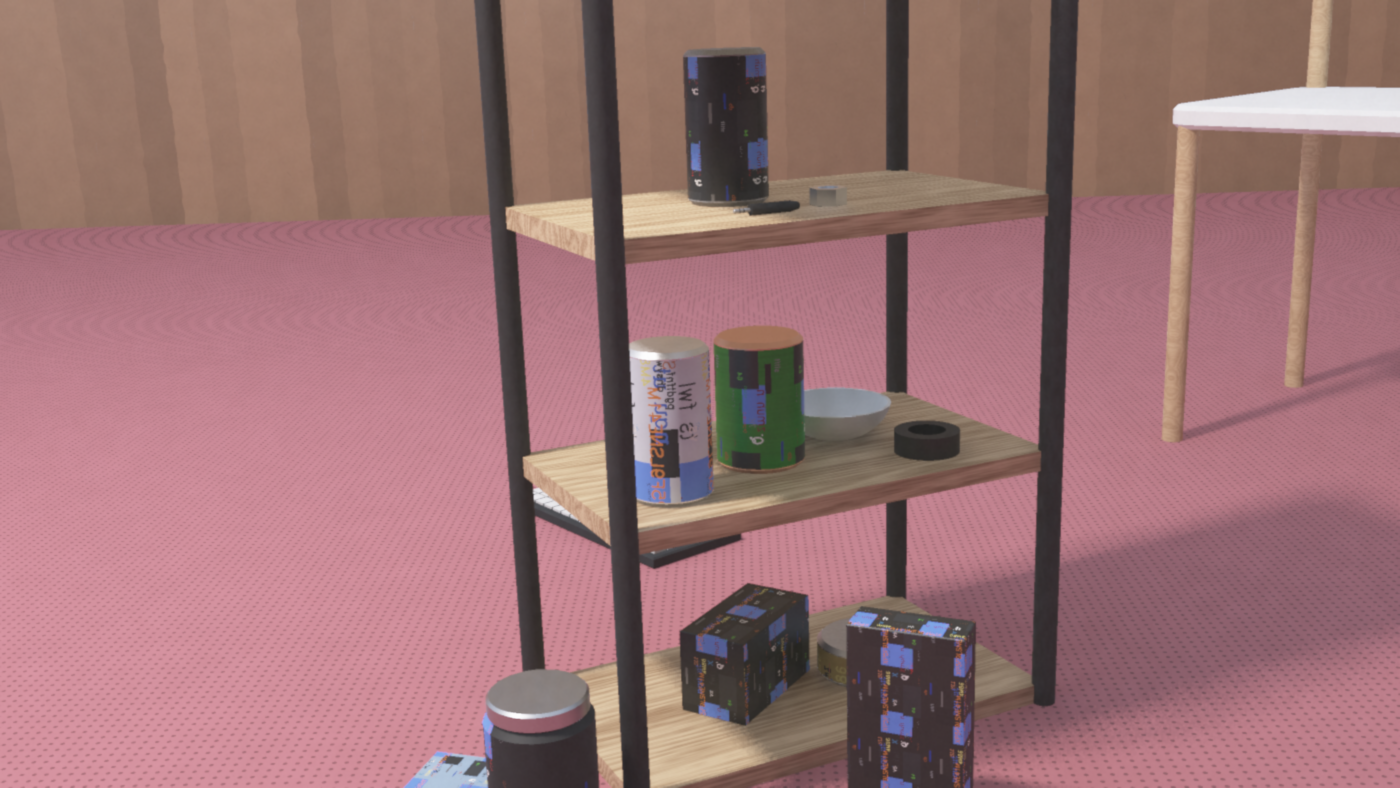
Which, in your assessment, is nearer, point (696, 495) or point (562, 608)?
point (696, 495)

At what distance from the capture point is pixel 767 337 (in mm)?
1161

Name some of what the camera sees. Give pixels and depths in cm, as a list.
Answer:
- bowl (843, 406): 130.7 cm

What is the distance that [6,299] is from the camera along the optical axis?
3368 mm

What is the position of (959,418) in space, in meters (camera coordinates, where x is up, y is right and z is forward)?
(-0.022, 0.237, 1.308)

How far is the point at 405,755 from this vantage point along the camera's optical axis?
1214mm

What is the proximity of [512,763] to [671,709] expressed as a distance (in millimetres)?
264

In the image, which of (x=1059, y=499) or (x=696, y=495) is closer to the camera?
(x=696, y=495)

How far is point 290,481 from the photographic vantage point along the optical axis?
76.88 inches

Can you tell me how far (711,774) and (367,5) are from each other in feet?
12.130

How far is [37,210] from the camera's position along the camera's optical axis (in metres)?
4.548

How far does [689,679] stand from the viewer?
1.226 m

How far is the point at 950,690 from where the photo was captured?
103.0 cm

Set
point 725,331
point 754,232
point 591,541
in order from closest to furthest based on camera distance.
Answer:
point 754,232
point 725,331
point 591,541

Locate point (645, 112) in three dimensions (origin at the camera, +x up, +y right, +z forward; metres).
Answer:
(0.871, -0.169, 4.424)

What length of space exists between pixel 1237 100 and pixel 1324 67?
278 mm

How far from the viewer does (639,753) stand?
1.080 metres

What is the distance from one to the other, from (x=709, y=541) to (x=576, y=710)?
0.649 m
